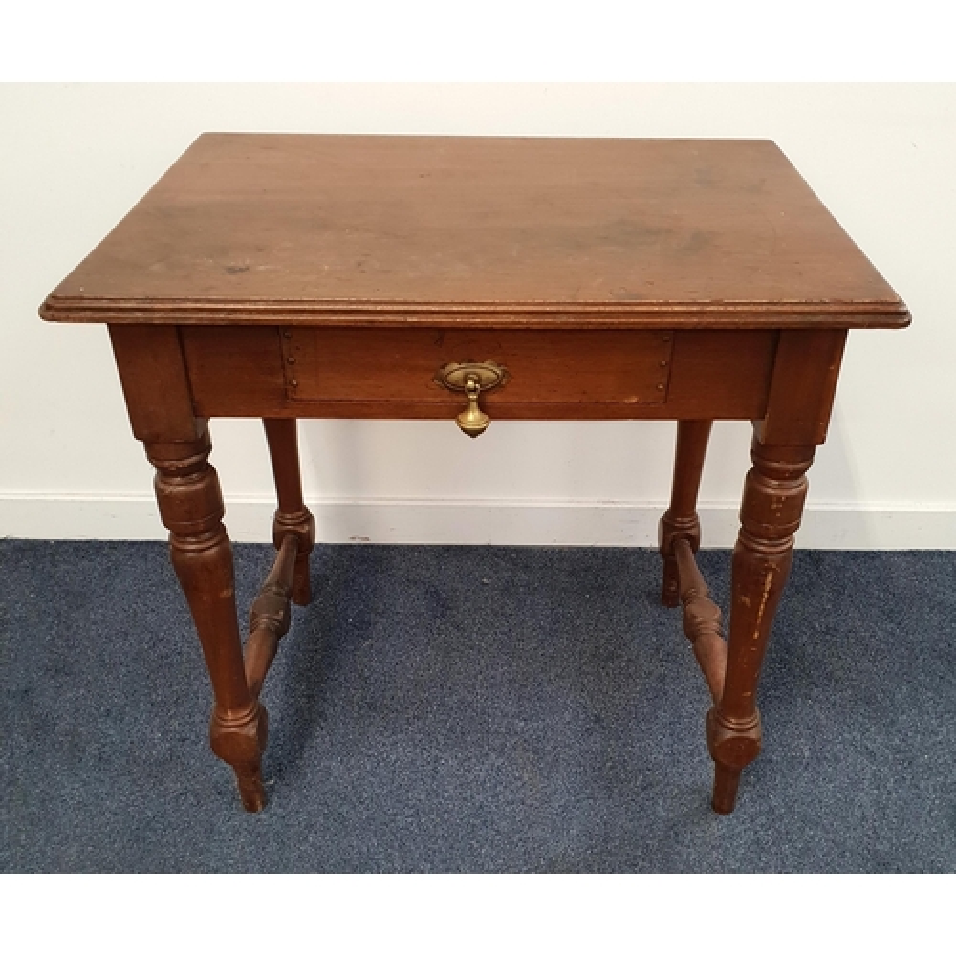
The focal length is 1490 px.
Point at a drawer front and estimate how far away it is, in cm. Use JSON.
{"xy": [507, 347], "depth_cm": 133.5}
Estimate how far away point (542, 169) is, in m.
1.58
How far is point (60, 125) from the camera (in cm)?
178.5
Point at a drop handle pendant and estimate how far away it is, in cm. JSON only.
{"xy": [473, 391], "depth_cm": 134.5}
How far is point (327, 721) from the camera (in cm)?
177.8
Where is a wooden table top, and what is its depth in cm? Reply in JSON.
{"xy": [484, 241], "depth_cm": 139.0}
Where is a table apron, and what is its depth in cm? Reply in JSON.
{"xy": [524, 354], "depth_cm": 134.1}
